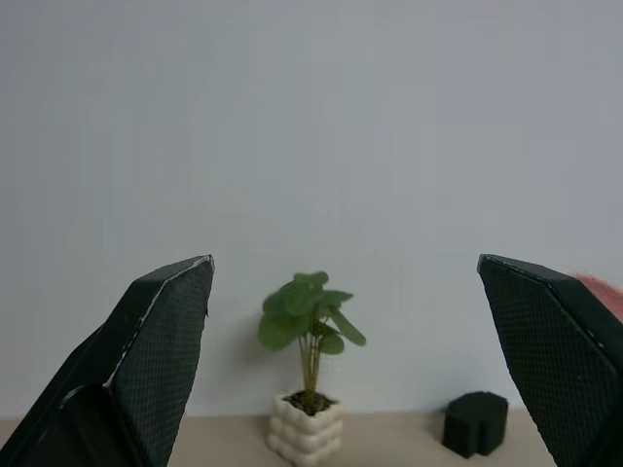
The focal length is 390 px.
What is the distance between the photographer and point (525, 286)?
0.264 ft

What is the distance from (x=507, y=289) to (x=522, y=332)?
1.0cm

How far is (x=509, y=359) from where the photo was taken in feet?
0.288

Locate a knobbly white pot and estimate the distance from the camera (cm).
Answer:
(306, 428), 52.4 cm

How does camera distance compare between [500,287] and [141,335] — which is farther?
[500,287]

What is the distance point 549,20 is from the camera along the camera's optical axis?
756 millimetres

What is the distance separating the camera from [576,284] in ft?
0.243

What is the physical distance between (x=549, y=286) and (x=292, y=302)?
0.448 metres

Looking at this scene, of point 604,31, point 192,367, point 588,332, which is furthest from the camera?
point 604,31

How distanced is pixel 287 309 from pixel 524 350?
1.438 ft

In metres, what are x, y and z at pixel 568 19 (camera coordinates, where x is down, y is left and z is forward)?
(-0.433, -0.517, 0.762)

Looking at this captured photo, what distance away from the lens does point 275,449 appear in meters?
0.558

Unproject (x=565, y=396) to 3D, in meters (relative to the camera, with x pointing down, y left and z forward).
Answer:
(0.029, -0.046, 0.068)

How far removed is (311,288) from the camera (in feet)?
1.727

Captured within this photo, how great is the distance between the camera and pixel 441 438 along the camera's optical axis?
2.103 ft

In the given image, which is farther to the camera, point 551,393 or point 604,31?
point 604,31

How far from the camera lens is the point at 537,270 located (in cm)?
8.2

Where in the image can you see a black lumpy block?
(475, 423)
